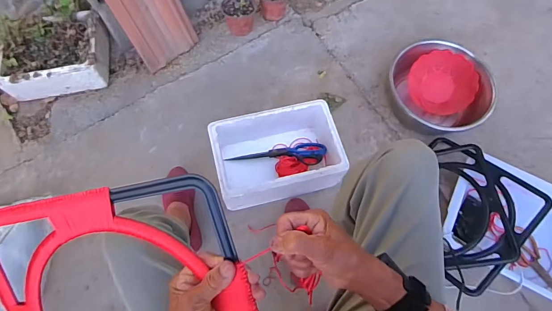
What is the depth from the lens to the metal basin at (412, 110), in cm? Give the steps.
Edge pixels: (387, 87), (495, 87)
Physical size parallel to the image plane ≈ 33.2 cm
Size in pixels = 495 − 387 = 108 px
Focal length ≈ 350 px
Distance from the camera = focal length × physical size / size in pixels = 350 × 33.2 / 108 = 107.6 cm
